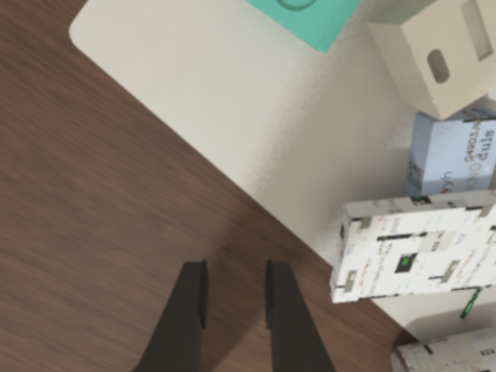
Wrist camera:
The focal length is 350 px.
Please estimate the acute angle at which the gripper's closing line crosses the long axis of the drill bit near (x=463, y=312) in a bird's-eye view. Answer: 82°
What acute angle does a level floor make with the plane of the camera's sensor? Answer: 28°
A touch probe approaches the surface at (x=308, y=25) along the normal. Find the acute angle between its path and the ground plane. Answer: 90°
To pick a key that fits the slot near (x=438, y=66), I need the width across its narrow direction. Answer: 1 centimetre
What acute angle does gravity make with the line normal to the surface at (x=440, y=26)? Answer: 0°
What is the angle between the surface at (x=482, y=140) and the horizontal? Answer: 0°
